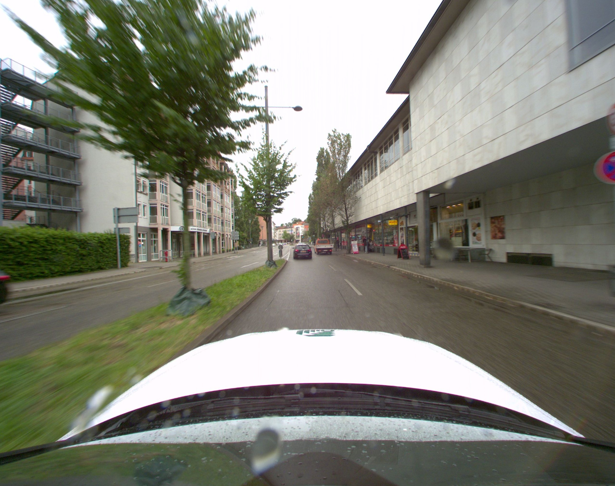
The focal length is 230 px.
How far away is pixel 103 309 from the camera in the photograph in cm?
594

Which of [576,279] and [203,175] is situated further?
[576,279]

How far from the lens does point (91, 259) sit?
16.7 m

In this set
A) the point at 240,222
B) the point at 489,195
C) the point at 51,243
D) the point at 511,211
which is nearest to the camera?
the point at 511,211

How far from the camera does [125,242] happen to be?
19.6 metres

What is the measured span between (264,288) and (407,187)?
12.8 metres

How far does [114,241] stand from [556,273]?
25.8 meters

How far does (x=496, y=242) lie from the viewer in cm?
1198

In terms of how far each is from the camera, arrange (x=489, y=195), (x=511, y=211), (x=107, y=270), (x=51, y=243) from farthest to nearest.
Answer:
(x=107, y=270)
(x=51, y=243)
(x=489, y=195)
(x=511, y=211)

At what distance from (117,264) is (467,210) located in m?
25.5

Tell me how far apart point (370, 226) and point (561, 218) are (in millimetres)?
20895

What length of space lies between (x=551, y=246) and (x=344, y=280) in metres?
8.70

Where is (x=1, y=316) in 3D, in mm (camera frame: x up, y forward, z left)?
(-1871, 6259, 7938)

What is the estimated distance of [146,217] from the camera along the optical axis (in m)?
27.5

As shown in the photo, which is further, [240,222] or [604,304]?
[240,222]

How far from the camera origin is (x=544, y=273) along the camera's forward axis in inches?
303

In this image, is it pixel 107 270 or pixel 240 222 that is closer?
pixel 107 270

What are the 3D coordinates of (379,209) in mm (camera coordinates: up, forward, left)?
(2971, 21046, -6577)

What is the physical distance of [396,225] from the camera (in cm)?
2147

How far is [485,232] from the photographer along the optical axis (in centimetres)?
1267

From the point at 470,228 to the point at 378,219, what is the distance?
1264cm

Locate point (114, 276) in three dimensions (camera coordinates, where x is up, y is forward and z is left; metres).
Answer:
(-2.08, 15.11, 12.20)

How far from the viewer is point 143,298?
7280mm
